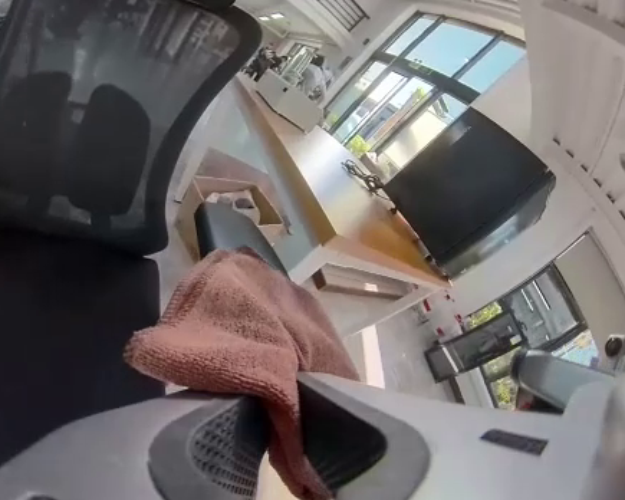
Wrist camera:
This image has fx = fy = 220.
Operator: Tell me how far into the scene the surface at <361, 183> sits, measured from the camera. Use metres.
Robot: 0.718 metres
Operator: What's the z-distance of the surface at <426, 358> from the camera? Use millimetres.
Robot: 2199 millimetres
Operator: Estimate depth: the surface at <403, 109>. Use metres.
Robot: 3.900 metres
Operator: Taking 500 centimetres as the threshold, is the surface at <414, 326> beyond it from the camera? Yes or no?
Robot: No
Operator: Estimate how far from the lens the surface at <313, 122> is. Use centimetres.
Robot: 63.5 centimetres
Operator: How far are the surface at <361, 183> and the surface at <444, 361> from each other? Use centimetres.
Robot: 242.7 centimetres
